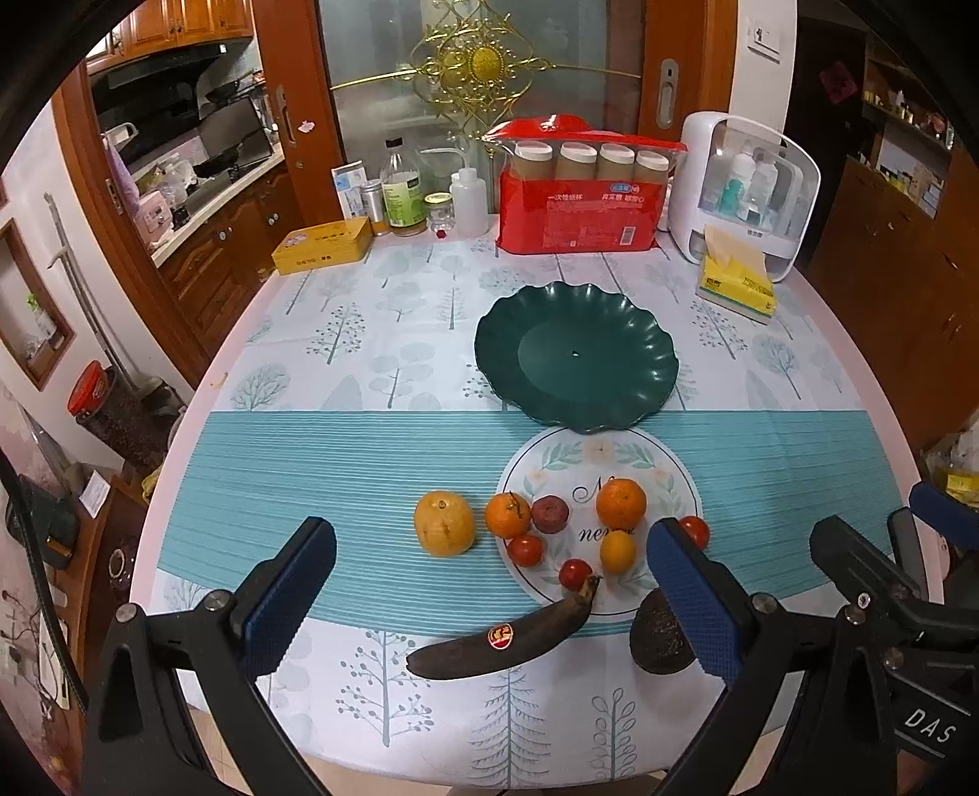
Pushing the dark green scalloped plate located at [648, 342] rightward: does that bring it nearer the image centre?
No
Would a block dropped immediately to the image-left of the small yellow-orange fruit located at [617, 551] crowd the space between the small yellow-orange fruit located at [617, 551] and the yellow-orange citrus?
Yes
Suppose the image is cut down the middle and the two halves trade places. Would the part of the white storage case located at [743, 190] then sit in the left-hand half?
Yes
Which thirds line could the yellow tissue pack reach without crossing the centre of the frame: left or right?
Right
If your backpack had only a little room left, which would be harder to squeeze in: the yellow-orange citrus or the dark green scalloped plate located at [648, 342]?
The dark green scalloped plate
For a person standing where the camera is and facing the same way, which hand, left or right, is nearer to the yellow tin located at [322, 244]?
Left
